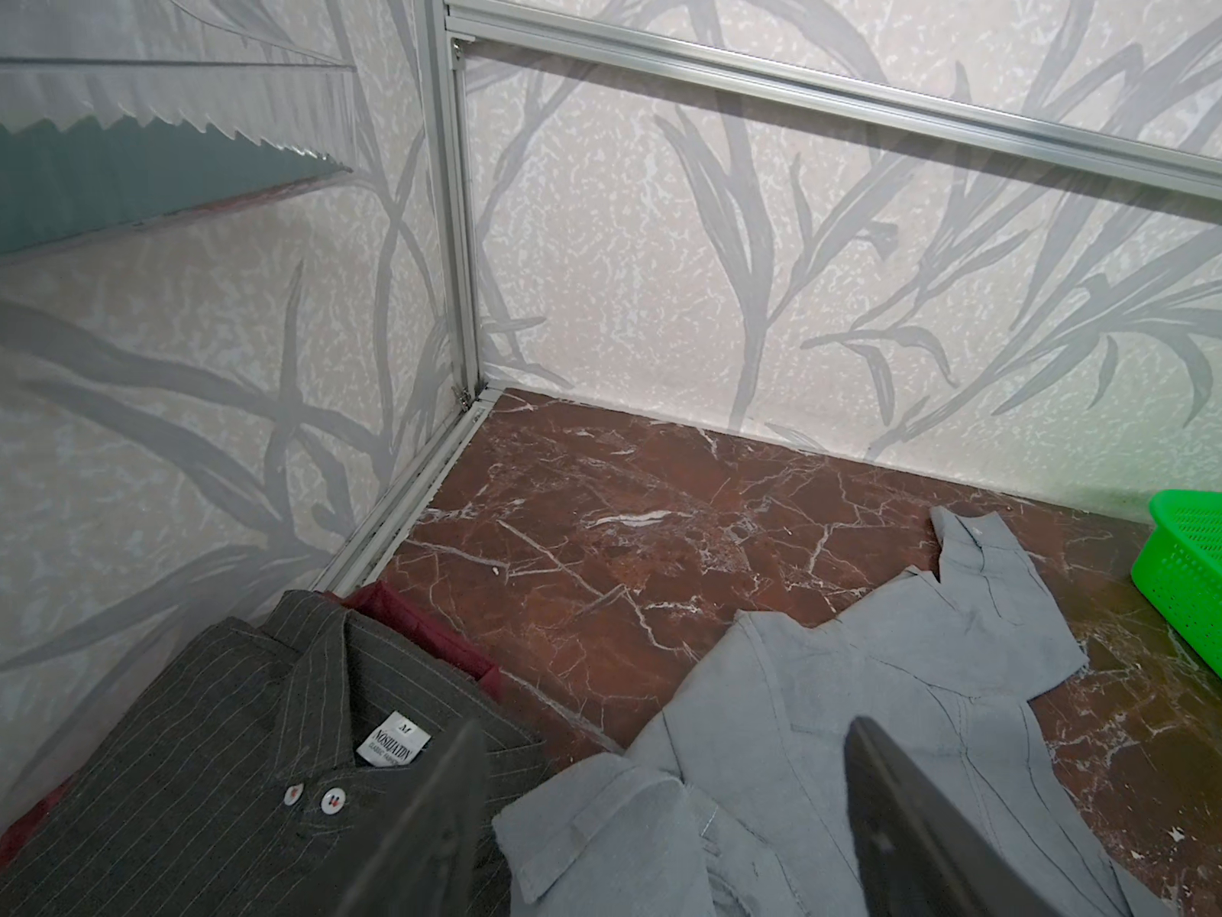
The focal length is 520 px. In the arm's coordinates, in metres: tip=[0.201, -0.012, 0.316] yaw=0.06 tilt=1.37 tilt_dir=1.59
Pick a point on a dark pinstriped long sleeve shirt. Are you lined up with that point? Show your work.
Dark pinstriped long sleeve shirt: pixel (211, 755)
Going straight down, the gripper lands: below the picture
Gap right in the picture ≈ -0.216 m
Gap up in the picture ≈ 0.092 m
Picture right, in the arm's axes = (cos(yaw), sin(yaw)) = (cos(0.06), sin(0.06)) = (0.998, 0.060)
Picture up, in the arm's axes = (-sin(yaw), cos(yaw)) = (-0.060, 0.998)
Move = gap right × picture right + gap up × picture up = -0.216 × (0.998, 0.060) + 0.092 × (-0.060, 0.998) = (-0.221, 0.079) m
Target = tip + move = (0.201, -0.012) + (-0.221, 0.079) = (-0.020, 0.067) m
Length of the move = √((-0.221)² + 0.079²) = 0.235 m
Lined up (within 0.02 m)? 0.235 ≥ 0.02, so no
